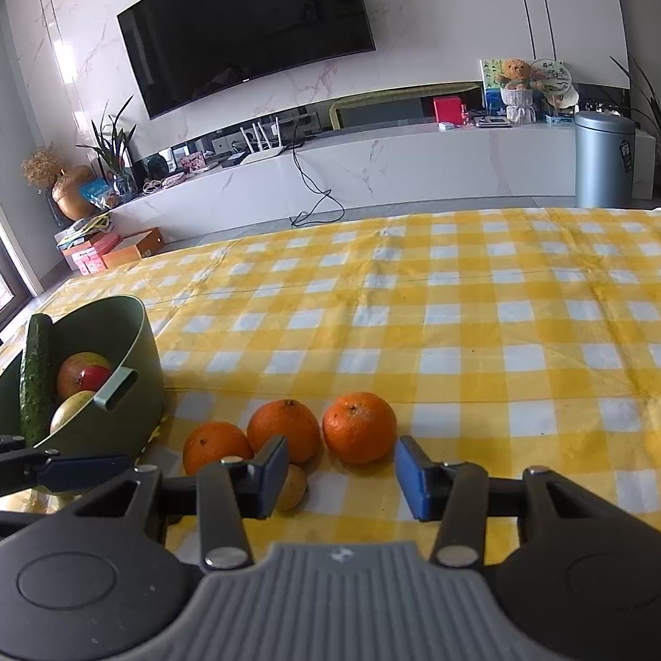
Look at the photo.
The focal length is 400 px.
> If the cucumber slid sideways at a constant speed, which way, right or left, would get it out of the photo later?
right
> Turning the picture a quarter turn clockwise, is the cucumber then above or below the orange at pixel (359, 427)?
above
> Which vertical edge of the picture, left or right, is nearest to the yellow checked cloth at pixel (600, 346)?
right
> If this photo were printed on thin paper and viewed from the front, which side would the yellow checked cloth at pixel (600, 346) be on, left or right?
right
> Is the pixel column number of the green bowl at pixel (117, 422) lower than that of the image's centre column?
yes
